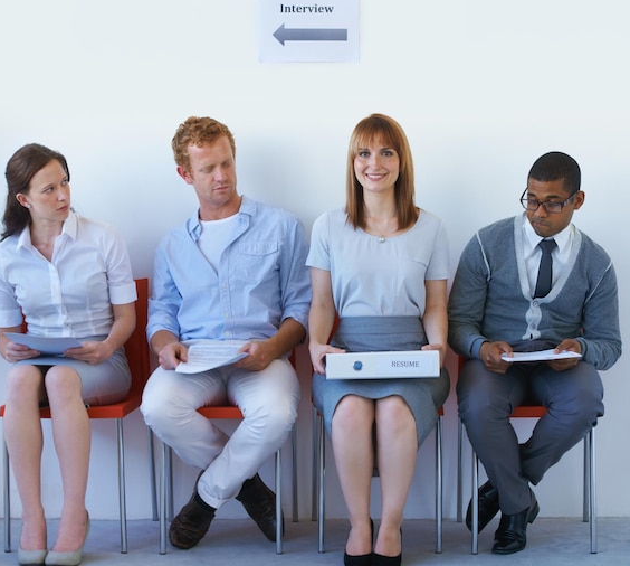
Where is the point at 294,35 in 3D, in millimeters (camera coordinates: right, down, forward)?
(-79, -944, 3361)

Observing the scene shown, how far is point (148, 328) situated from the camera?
10.7 ft

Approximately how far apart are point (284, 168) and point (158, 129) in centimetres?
52

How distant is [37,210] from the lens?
311cm

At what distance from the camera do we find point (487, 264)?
3142 mm

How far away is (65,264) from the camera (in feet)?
10.4

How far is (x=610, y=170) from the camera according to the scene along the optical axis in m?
3.39

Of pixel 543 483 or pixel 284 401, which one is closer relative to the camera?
pixel 284 401

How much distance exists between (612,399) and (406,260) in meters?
1.07

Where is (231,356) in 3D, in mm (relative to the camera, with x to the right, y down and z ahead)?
(-281, 247, 2986)

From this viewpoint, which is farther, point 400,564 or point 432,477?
point 432,477

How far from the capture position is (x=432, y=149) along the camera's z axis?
3.40m

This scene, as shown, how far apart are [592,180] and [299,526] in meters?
1.73

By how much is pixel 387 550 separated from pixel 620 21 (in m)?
2.12

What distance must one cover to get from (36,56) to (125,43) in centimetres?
35

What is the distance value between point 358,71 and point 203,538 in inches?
72.4

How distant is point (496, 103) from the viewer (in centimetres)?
338

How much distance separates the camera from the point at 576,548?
3080 millimetres

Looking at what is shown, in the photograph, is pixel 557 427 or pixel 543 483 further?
pixel 543 483

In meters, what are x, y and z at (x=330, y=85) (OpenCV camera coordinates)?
(0.06, -0.76, 3.39)

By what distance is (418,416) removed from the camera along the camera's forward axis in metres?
2.85
